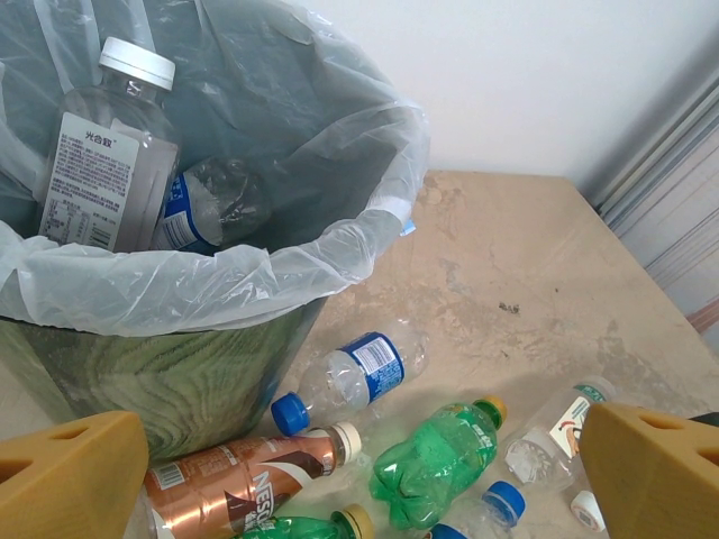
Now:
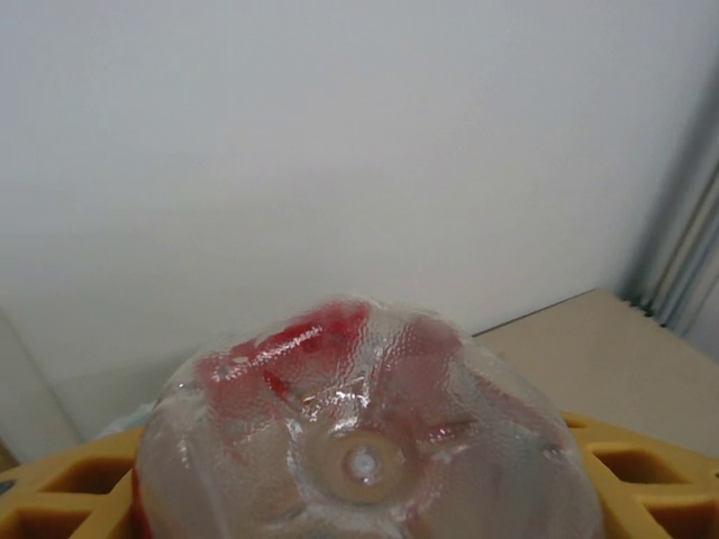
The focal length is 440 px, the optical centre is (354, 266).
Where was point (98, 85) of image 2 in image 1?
out of view
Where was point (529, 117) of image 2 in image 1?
out of view
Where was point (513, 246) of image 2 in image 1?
[510, 84]
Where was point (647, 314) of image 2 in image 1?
[597, 212]
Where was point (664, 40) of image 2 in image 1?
out of view
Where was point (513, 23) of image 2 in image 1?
out of view
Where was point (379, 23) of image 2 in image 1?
out of view
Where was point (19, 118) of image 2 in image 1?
out of view
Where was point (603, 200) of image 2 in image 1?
[609, 76]
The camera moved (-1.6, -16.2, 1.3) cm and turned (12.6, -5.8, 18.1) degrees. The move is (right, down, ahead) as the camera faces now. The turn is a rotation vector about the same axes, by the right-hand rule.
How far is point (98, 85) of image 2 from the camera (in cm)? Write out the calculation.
Same point in image 1: out of view, so can't triangulate
Depth by eye ≈ 32.9 cm
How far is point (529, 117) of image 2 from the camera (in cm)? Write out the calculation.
Same point in image 1: out of view, so can't triangulate
Depth by eye ≈ 52.3 cm
